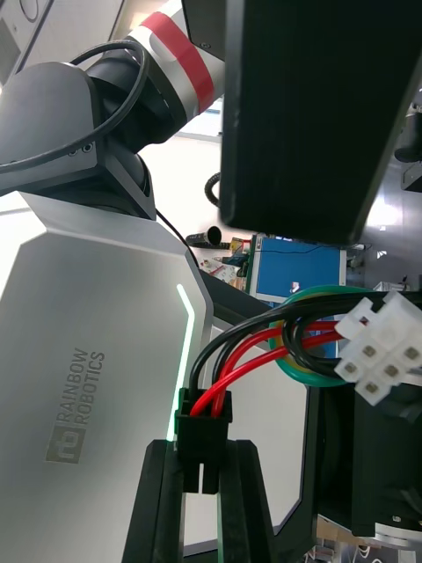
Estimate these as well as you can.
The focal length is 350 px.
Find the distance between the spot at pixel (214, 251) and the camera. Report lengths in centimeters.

285.8 centimeters

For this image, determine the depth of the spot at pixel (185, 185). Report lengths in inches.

141.2 inches

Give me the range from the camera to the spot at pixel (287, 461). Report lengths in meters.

0.236 meters

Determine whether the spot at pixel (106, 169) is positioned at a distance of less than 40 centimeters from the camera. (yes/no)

Yes

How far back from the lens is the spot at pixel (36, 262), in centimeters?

19.0 centimeters

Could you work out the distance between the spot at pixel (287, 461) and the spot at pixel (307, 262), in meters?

2.423 meters

